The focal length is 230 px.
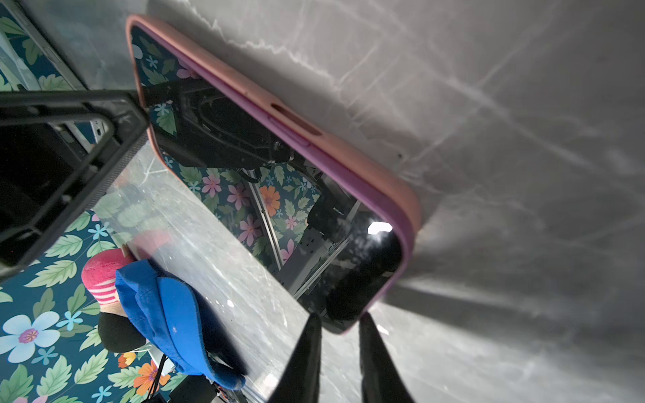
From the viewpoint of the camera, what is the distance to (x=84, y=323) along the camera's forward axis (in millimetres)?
526

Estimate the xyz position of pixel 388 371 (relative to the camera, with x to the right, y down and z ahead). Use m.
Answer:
(0.015, 0.047, 0.064)

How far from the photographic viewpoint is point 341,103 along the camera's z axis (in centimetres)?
7.4

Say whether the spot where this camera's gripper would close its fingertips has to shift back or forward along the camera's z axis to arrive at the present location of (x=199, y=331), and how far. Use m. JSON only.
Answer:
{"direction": "forward", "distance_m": 0.163}

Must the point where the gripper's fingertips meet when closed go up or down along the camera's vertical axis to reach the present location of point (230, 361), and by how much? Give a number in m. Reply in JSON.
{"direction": "down", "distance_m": 0.187}

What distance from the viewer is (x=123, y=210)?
320 millimetres

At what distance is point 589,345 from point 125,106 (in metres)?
0.19

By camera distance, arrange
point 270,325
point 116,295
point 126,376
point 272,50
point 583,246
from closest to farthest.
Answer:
point 583,246
point 272,50
point 270,325
point 116,295
point 126,376

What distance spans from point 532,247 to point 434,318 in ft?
0.15

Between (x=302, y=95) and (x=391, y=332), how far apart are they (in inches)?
4.22

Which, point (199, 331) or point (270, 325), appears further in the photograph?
point (199, 331)

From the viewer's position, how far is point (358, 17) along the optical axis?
0.200 feet

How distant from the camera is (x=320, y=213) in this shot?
0.09 meters

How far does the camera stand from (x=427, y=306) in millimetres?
91

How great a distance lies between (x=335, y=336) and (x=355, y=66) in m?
0.14

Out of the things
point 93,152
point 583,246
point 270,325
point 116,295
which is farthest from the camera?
point 116,295

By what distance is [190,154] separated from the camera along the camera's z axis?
0.368 feet

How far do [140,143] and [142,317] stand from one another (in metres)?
0.43

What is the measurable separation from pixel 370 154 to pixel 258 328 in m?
0.20

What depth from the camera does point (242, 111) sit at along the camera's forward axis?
3.34 inches

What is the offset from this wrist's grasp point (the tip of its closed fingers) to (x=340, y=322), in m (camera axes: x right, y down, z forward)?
(0.003, 0.001, 0.002)

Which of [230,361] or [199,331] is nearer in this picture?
[199,331]

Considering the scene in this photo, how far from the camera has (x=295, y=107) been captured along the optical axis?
3.28 inches

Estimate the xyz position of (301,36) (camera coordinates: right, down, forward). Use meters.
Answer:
(-0.011, -0.047, 0.072)

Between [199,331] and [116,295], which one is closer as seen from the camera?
[199,331]

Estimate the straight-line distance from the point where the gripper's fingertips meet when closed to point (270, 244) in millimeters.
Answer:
44

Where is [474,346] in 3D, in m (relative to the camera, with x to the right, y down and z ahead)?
(0.052, 0.054, 0.086)
